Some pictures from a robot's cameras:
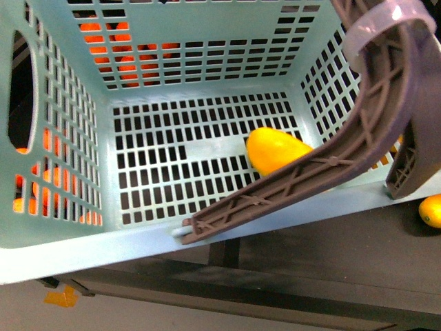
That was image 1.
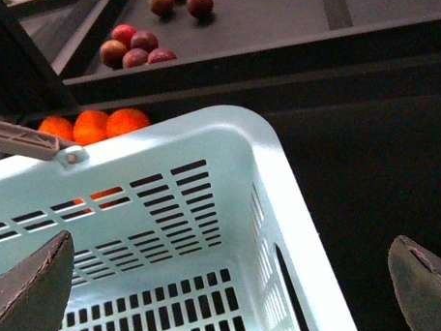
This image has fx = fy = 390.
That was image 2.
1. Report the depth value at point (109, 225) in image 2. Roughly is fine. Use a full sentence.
The range from the camera to point (109, 225) in image 2 is 12 inches.
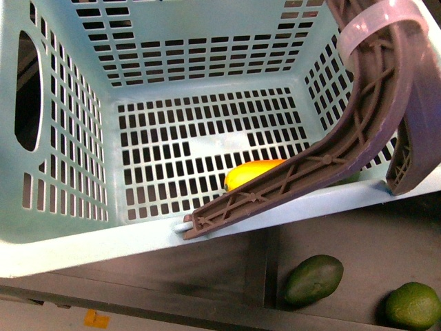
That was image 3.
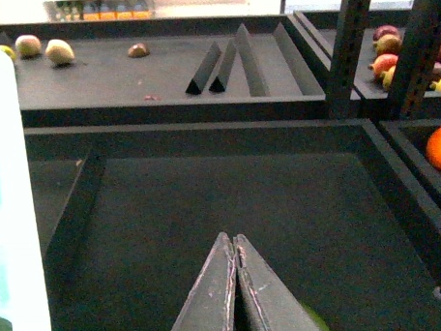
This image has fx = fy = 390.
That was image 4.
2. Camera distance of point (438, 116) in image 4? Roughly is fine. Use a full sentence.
Point (438, 116) in image 4 is at a depth of 37 inches.
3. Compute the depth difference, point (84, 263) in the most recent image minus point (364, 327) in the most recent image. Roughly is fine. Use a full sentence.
The depth of point (84, 263) in the most recent image exceeds that of point (364, 327) in the most recent image by 3 inches.
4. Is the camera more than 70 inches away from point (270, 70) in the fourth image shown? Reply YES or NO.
NO
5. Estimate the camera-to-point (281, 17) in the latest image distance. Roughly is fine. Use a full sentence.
Point (281, 17) in the latest image sits 59 inches from the camera.
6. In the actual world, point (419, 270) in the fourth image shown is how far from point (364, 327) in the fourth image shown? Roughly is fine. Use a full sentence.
distance from point (419, 270) in the fourth image shown to point (364, 327) in the fourth image shown is roughly 6 inches
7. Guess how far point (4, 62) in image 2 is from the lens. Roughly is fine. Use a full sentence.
Point (4, 62) in image 2 sits 34 inches from the camera.
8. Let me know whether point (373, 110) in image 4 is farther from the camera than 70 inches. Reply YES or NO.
NO
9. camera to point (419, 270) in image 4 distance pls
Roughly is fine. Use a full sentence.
Point (419, 270) in image 4 has a depth from the camera of 23 inches.
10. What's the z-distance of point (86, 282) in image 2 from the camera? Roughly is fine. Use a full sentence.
In camera coordinates, point (86, 282) in image 2 has a depth of 15 inches.
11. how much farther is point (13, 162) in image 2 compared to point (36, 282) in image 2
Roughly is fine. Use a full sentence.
The depth of point (13, 162) in image 2 exceeds that of point (36, 282) in image 2 by 7 inches.
